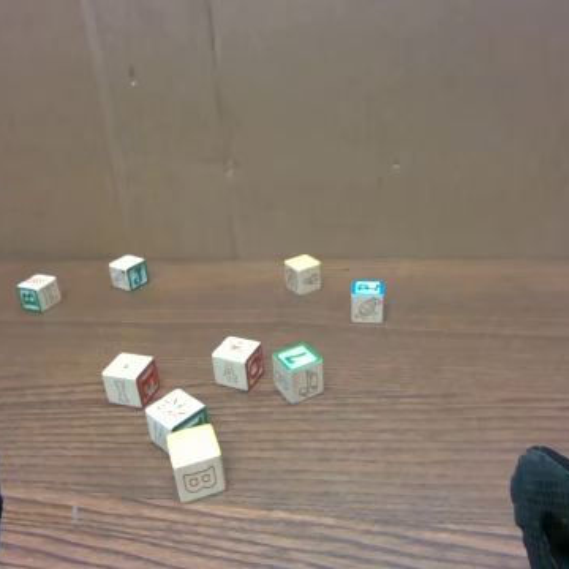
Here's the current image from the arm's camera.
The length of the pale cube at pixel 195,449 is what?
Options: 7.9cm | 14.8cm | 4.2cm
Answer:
4.2cm
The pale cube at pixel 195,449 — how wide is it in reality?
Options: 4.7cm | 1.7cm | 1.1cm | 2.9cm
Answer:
2.9cm
